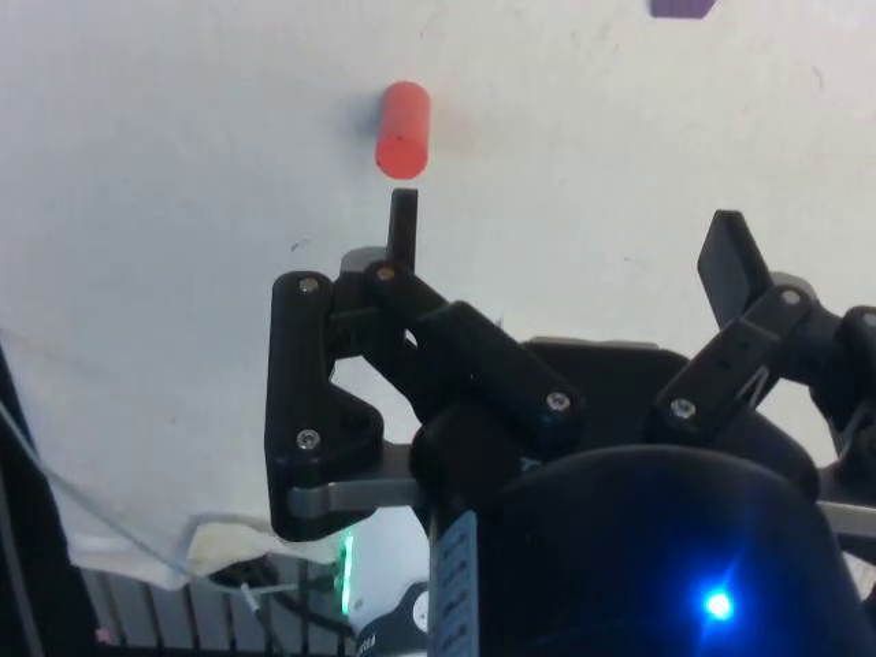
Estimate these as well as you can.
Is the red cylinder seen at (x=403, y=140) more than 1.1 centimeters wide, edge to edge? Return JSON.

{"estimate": true}

